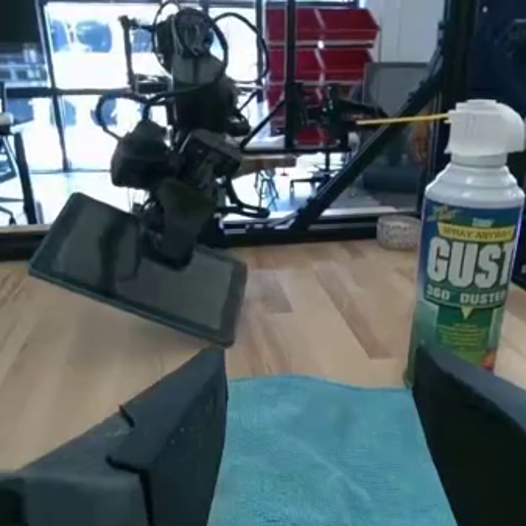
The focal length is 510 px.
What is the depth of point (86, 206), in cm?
51.9
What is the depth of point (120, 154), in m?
0.498
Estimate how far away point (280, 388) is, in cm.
37.0
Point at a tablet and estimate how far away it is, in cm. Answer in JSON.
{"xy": [87, 259], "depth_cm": 48.2}
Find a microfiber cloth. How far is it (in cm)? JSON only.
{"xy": [327, 490], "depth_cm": 29.2}
